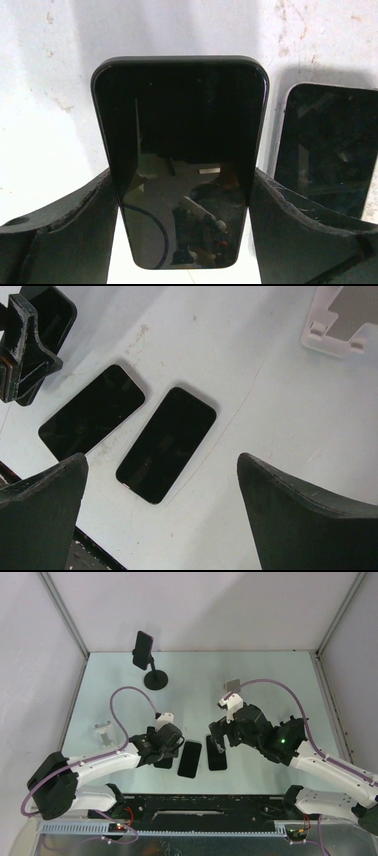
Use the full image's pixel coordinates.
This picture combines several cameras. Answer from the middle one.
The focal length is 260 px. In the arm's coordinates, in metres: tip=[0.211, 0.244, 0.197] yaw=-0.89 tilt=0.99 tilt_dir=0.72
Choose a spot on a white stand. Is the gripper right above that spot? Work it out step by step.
White stand: at (349, 316)
Going straight down, the gripper lands at: (172, 457)
Gap right in the picture ≈ 0.207 m
Gap up in the picture ≈ 0.159 m
Picture right, in the arm's axes = (cos(yaw), sin(yaw)) = (cos(-0.89), sin(-0.89)) = (0.629, -0.777)
Picture up, in the arm's axes = (-sin(yaw), cos(yaw)) = (0.777, 0.629)
Move = gap right × picture right + gap up × picture up = 0.207 × (0.629, -0.777) + 0.159 × (0.777, 0.629) = (0.254, -0.061) m
Target = tip + move = (0.211, 0.244) + (0.254, -0.061) = (0.465, 0.183) m
Length of the move = √(0.254² + (-0.061)²) = 0.261 m
Lined up (within 0.02 m)? 0.261 ≥ 0.02, so no
